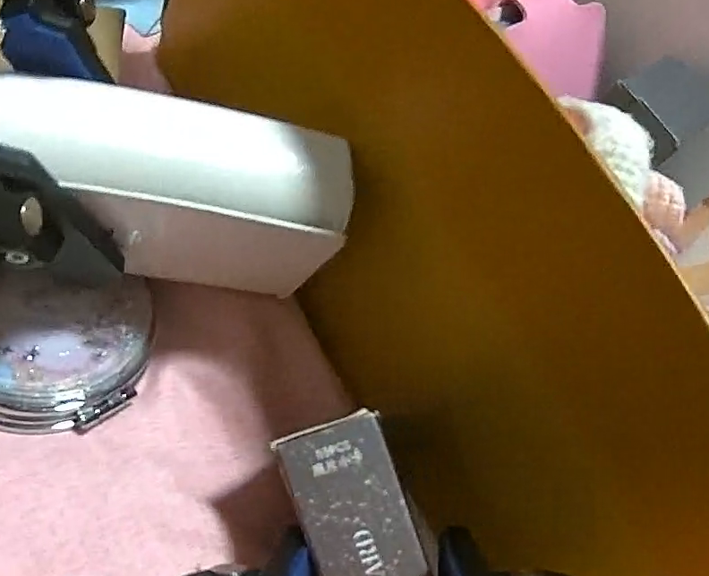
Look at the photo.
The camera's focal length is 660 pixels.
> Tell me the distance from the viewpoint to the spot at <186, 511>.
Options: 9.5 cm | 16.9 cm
16.9 cm
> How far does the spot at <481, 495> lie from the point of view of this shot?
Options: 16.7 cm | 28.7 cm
16.7 cm
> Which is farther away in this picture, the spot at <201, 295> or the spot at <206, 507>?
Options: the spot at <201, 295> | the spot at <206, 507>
the spot at <201, 295>
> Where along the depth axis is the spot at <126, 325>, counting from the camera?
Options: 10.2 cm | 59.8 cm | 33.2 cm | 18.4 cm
18.4 cm
